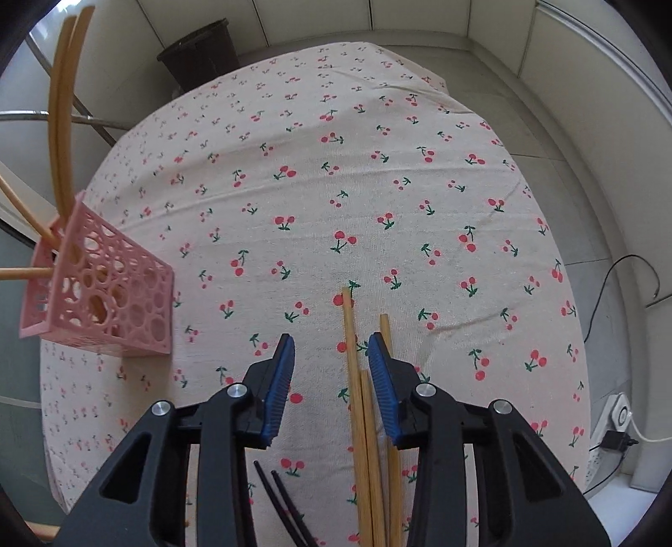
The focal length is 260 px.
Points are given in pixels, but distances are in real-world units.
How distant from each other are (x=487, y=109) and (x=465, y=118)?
1.880 ft

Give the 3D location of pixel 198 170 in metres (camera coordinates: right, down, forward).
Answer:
(-0.125, -0.094, 0.200)

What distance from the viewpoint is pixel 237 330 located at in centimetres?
14.9

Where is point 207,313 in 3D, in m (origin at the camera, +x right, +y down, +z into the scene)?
(-0.085, 0.026, 0.156)

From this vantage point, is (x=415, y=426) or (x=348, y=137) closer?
(x=415, y=426)

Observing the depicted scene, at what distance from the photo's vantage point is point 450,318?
5.29 inches

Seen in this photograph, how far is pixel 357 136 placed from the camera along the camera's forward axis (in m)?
0.186

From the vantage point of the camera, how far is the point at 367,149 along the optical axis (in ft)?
0.598

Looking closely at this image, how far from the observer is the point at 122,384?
0.473 ft

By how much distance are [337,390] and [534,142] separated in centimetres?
77.1

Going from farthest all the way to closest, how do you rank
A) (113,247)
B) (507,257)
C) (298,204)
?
1. (298,204)
2. (507,257)
3. (113,247)

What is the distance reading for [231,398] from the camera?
70 millimetres

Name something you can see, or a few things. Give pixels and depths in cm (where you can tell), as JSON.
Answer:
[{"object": "pink basket", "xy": [104, 302]}, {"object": "loose chopsticks", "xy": [359, 412], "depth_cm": 12.2}, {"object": "cherry tablecloth", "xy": [336, 168], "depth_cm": 17.9}]

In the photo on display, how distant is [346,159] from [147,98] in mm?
889

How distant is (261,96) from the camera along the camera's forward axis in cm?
22.8

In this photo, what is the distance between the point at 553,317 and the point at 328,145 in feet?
0.671

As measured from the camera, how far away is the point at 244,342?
0.145m

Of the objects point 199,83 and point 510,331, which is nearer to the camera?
point 510,331
